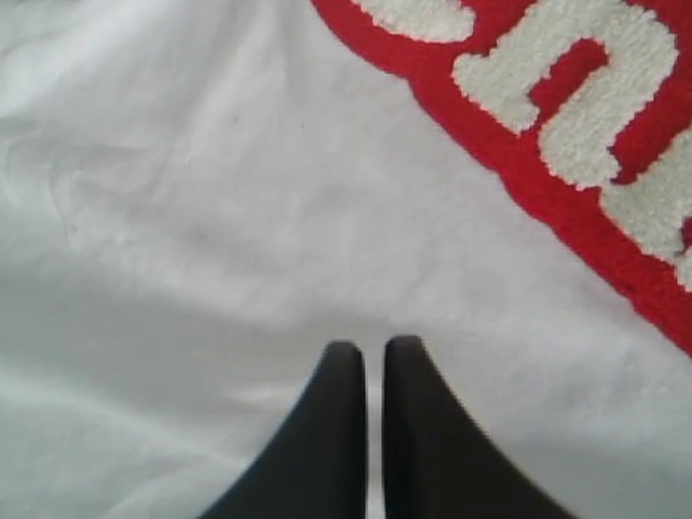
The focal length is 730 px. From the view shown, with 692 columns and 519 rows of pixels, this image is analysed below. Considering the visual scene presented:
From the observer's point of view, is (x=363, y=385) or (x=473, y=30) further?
(x=473, y=30)

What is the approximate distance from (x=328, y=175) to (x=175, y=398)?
0.091m

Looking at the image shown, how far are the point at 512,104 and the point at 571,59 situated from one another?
0.018 metres

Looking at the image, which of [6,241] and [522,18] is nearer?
[522,18]

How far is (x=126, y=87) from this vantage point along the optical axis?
0.763ft

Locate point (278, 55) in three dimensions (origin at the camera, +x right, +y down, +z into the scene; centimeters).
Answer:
(-2.0, -6.0, 21.2)

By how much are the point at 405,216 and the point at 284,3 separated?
0.235ft

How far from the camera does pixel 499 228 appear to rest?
0.197m

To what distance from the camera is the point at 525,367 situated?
0.654ft

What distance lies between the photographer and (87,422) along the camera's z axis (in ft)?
0.852

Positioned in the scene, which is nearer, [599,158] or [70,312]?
[599,158]

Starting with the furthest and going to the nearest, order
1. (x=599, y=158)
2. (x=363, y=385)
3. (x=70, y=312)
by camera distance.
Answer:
(x=70, y=312) > (x=599, y=158) > (x=363, y=385)

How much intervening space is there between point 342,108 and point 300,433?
135 mm

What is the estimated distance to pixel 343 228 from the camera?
21.4cm

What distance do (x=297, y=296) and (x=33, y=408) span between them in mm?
114

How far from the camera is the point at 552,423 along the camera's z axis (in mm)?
199

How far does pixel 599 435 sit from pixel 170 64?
0.540ft

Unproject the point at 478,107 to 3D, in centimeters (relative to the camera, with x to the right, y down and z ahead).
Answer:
(3.6, -4.1, 19.2)

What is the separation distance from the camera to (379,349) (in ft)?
0.369

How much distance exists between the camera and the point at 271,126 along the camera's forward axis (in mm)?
216

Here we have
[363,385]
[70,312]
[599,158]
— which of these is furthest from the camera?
[70,312]

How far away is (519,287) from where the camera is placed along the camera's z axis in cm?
19.7

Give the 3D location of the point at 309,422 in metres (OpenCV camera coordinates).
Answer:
(-0.004, 0.020, 0.091)
